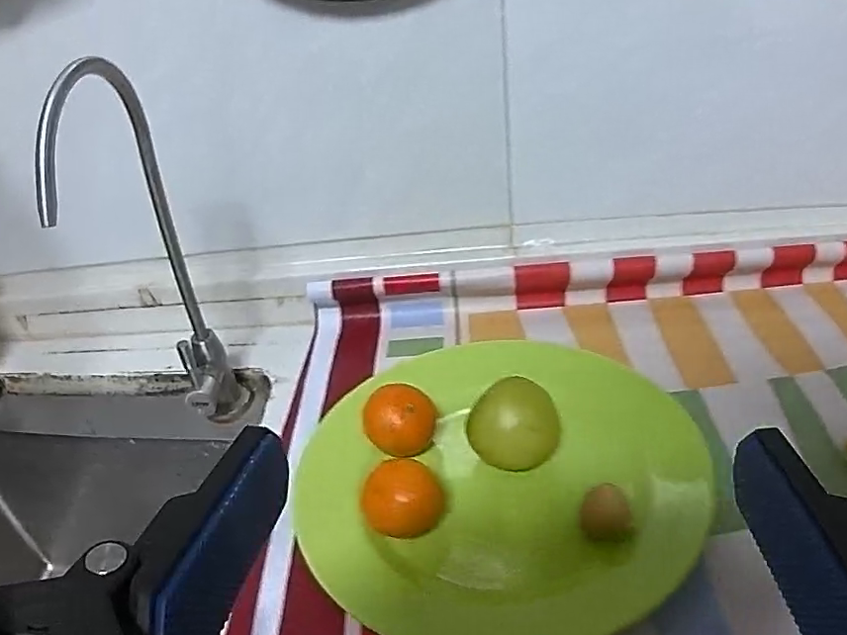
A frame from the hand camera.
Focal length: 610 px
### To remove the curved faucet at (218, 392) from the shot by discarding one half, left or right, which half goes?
left

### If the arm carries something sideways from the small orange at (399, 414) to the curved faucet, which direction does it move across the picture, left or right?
left

